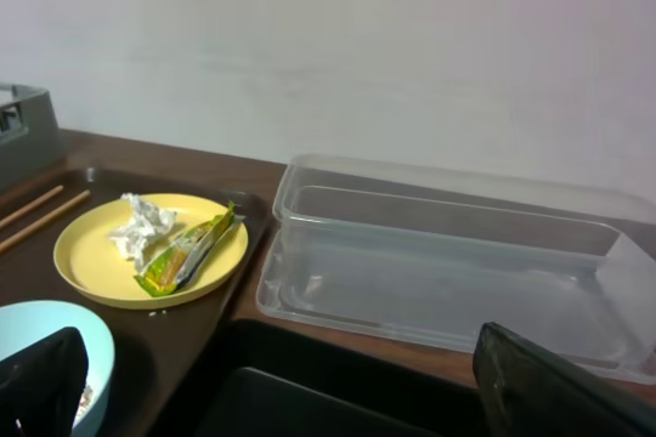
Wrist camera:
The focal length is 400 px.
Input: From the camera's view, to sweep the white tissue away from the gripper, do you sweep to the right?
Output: No.
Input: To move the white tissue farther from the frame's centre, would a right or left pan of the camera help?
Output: Right.
